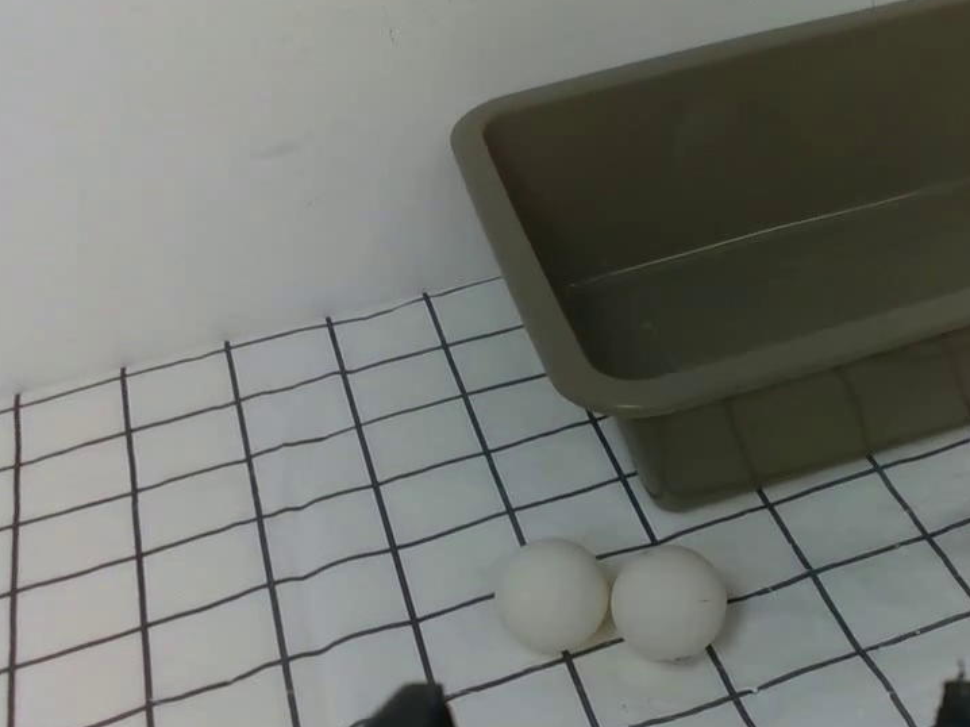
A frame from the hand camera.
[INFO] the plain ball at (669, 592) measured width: 4.0 centimeters.
